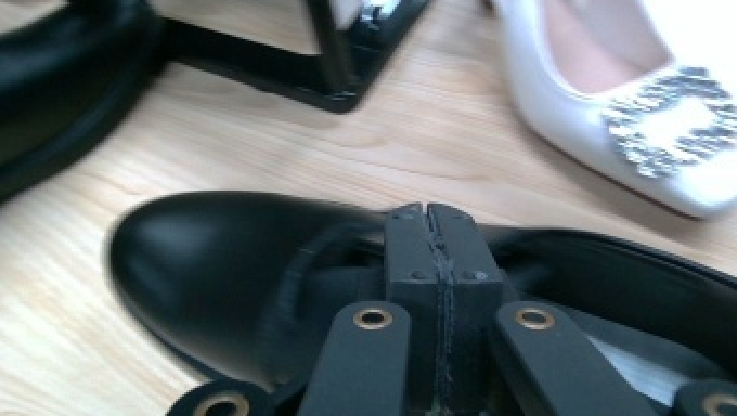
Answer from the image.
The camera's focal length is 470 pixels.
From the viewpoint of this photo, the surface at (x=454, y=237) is 94 millimetres away.
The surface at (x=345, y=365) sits 62 millimetres from the camera.
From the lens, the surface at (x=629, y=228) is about 227 millimetres away.
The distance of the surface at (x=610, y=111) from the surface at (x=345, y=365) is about 203 millimetres.
